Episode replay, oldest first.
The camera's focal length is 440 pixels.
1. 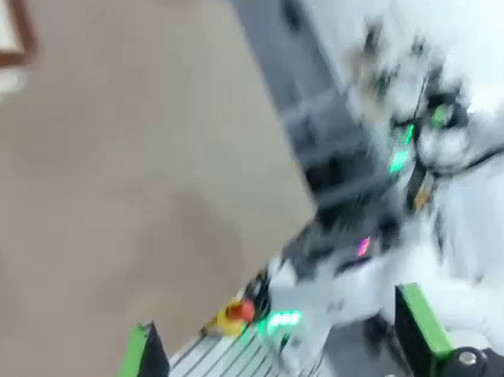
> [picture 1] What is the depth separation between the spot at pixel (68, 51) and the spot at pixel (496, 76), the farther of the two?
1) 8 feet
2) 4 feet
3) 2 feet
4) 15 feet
1) 8 feet
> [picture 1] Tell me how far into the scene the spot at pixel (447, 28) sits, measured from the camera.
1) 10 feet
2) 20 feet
1) 10 feet
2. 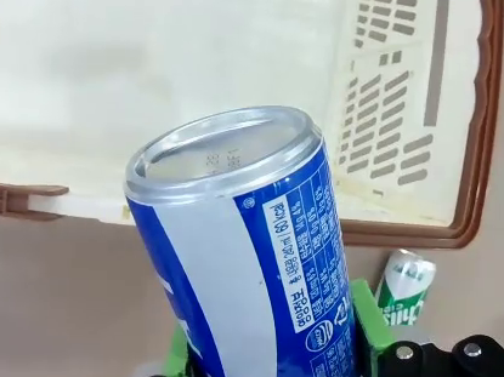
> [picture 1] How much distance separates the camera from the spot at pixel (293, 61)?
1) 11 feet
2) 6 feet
1) 11 feet
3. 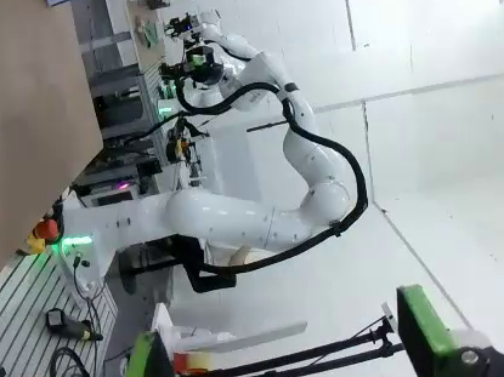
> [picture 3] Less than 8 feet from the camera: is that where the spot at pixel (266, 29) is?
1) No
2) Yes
1) No
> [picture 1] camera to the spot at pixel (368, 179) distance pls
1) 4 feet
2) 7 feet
2) 7 feet
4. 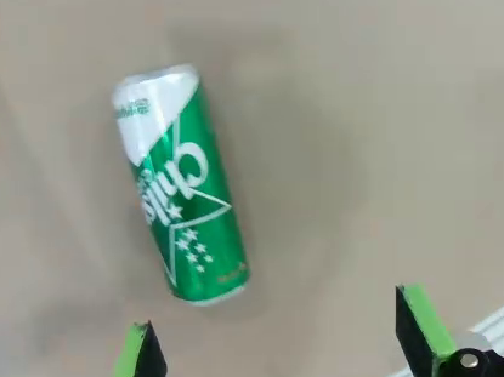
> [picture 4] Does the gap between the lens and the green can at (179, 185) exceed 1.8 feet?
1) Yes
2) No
2) No
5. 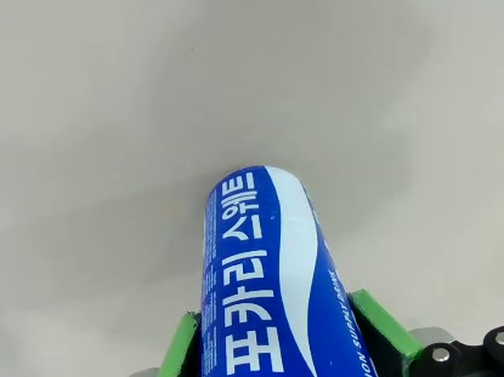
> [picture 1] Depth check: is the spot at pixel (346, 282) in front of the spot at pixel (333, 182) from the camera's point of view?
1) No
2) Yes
2) Yes
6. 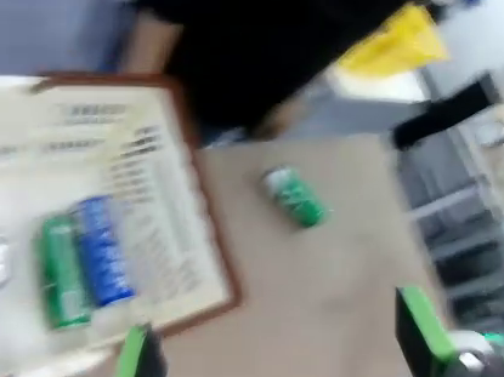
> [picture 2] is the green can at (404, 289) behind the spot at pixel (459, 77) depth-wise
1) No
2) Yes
2) Yes
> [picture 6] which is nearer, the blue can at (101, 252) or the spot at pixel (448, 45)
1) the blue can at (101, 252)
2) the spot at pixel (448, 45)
1) the blue can at (101, 252)
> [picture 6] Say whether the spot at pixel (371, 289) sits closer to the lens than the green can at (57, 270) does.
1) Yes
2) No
2) No
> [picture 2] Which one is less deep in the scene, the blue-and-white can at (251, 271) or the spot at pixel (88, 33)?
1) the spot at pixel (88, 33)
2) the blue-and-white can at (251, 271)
2) the blue-and-white can at (251, 271)
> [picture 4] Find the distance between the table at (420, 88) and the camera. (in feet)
1 foot
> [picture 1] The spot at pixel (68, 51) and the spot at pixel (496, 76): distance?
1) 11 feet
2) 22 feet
1) 11 feet
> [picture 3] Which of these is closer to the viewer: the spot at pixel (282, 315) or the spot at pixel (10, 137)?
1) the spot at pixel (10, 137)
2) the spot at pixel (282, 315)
1) the spot at pixel (10, 137)
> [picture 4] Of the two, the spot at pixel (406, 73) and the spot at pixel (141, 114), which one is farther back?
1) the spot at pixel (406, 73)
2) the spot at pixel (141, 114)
1) the spot at pixel (406, 73)
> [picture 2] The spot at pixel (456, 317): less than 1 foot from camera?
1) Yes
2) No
2) No
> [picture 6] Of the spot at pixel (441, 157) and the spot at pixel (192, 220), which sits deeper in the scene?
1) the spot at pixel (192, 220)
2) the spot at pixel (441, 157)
2) the spot at pixel (441, 157)
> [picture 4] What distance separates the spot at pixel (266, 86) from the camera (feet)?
1 foot
